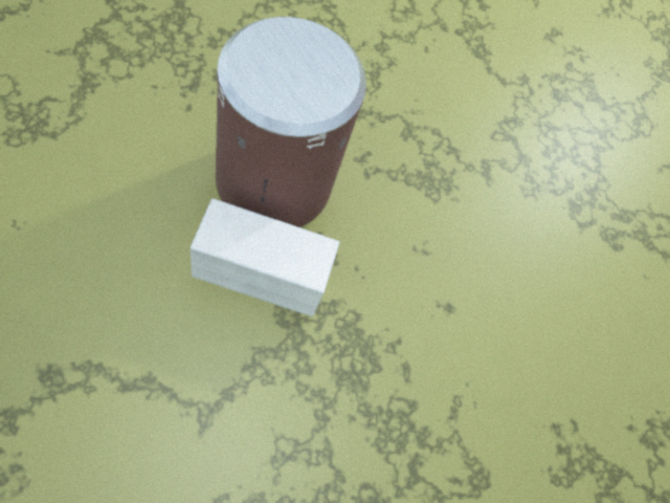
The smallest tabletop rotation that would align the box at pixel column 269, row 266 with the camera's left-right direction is 16 degrees.
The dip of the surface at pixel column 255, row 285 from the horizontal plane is 90 degrees.
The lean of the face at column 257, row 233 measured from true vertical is 90 degrees.
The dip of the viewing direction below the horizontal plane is 63 degrees.
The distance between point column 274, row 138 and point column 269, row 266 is 0.07 meters.
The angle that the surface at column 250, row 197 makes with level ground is 90 degrees.
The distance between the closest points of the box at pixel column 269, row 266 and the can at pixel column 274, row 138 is 0.01 meters.
